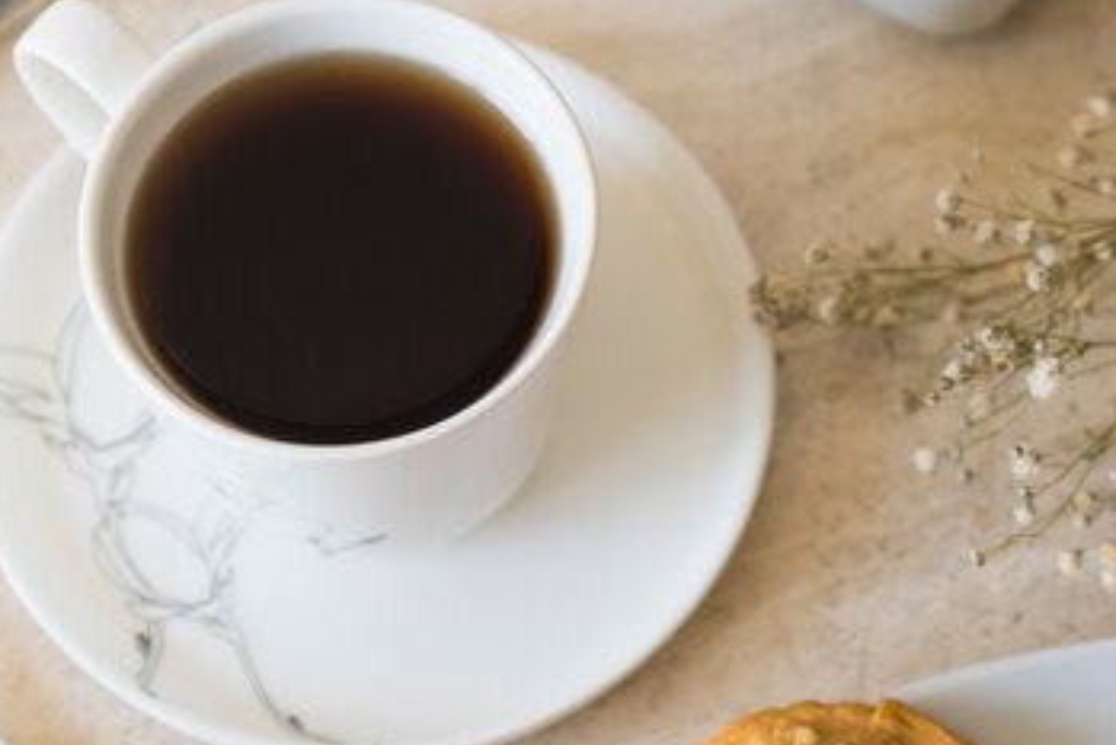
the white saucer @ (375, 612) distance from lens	75.6 cm
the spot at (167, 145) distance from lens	72.7 cm
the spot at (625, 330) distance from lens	77.4 cm
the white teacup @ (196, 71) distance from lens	72.5 cm
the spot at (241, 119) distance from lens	73.3 cm
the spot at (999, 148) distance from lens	79.9 cm
